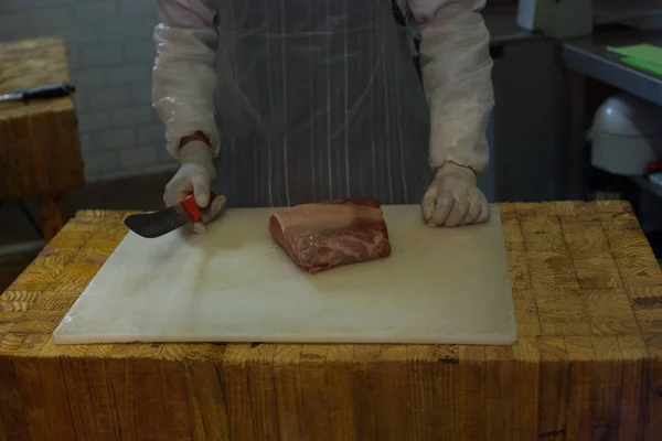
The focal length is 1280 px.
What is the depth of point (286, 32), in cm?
250.2
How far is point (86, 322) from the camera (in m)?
2.009
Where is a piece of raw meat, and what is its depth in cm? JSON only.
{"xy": [331, 233], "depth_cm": 213.6}
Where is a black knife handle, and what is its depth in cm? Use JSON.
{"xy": [49, 92], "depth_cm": 311.2}
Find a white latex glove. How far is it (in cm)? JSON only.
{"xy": [194, 182], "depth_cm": 234.2}
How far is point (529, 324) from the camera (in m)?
1.953
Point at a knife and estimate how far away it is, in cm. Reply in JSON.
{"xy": [169, 217], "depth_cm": 226.6}
